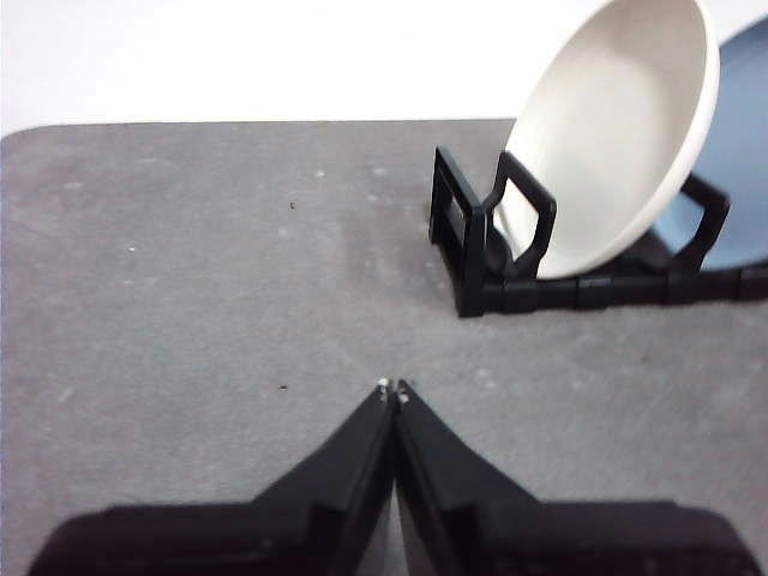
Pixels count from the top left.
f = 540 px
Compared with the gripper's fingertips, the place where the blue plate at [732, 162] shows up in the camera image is higher.
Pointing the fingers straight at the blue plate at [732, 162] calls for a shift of 26.1 centimeters to the right and 1.5 centimeters up.
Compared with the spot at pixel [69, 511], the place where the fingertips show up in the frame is higher.
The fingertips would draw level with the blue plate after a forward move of 31.4 centimeters.
